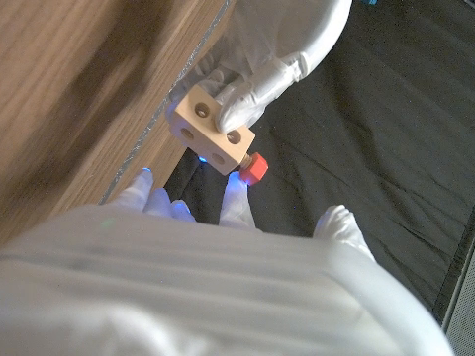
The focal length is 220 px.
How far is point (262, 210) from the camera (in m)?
0.623
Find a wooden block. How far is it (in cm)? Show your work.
Location: (223, 147)
Endpoints: (179, 104), (242, 158)
Span in the image = sqrt((242 - 179)^2 + (158 - 104)^2) = 83 px
Physical span: about 6.0 cm
Depth = focal length * physical span / span in the image = 220 * 6.0 / 83 = 15.9 cm
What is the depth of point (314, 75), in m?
0.693
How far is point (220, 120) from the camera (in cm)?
17.2
